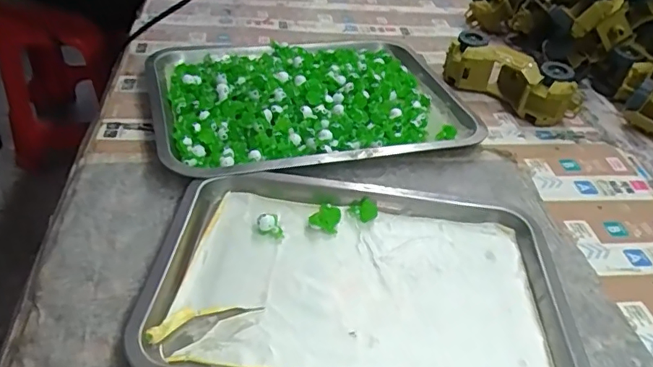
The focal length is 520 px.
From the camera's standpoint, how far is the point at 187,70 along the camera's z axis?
612 millimetres

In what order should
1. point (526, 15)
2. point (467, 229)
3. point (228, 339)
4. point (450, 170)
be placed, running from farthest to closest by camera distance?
point (526, 15)
point (450, 170)
point (467, 229)
point (228, 339)

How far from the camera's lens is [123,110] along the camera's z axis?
577 millimetres

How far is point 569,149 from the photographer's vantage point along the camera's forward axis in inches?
23.17

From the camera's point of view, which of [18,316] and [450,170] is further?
[450,170]

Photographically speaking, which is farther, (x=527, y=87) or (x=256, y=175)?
(x=527, y=87)

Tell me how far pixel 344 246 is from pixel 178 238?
139 mm

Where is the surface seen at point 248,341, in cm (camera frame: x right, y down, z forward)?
(-5.5, 11.1, 36.4)

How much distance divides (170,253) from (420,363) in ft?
0.690

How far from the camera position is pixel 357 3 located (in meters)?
0.847

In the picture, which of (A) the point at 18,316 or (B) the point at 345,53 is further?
(B) the point at 345,53

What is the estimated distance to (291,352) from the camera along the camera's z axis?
362 mm

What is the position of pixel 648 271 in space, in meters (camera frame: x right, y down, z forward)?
(0.283, 0.078, 0.455)

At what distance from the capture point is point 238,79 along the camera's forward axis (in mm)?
575

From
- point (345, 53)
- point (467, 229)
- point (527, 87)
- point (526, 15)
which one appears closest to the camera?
point (467, 229)

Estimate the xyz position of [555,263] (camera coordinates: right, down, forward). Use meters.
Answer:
(0.197, 0.069, 0.446)

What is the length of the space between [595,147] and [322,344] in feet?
1.365

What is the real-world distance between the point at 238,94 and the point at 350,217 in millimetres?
202

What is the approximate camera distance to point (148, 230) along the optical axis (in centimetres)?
43.4

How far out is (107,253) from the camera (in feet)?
1.367

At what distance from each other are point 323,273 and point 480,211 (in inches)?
6.19

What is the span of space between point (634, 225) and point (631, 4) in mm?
337

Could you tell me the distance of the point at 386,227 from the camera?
1.513 ft
